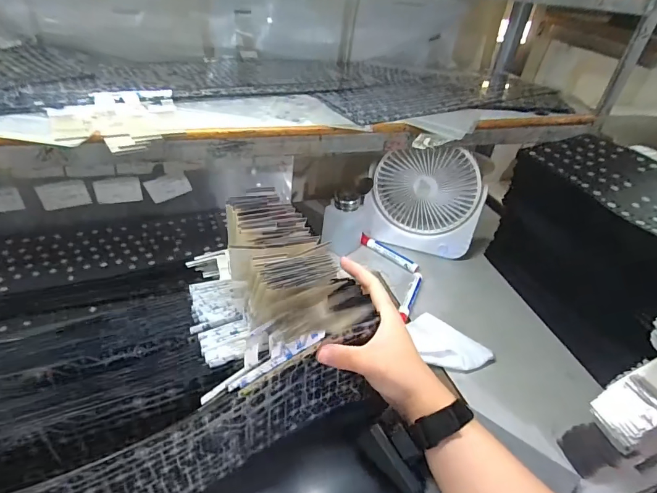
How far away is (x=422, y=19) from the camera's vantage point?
2.431 ft

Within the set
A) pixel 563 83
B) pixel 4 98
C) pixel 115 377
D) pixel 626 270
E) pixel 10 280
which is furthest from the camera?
pixel 563 83

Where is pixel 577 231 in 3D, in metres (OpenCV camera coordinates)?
(0.316, -0.019, 0.507)

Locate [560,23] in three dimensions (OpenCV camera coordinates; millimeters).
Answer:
(419, -402, 722)

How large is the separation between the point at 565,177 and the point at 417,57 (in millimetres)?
405

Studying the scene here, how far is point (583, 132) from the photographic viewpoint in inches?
24.04

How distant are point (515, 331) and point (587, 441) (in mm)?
184

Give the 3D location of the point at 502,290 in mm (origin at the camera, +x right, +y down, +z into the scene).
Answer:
(291, 73, 666)

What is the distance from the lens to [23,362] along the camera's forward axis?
0.31m

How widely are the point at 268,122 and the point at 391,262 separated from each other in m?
0.33

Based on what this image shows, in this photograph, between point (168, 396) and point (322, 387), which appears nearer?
point (168, 396)

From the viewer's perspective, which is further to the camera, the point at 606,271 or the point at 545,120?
the point at 545,120

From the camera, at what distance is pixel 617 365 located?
0.48 m

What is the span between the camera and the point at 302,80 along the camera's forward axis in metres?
0.59

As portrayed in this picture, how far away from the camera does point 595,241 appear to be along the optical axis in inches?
18.90

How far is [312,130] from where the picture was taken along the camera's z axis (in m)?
0.46

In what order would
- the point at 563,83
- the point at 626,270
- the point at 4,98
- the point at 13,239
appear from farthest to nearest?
the point at 563,83
the point at 13,239
the point at 626,270
the point at 4,98

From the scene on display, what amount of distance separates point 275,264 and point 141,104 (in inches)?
11.10

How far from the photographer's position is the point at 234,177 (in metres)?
0.65

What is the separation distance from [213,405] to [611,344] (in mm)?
466

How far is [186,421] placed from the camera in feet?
0.97

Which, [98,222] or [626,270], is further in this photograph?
[98,222]

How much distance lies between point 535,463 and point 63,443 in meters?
0.45
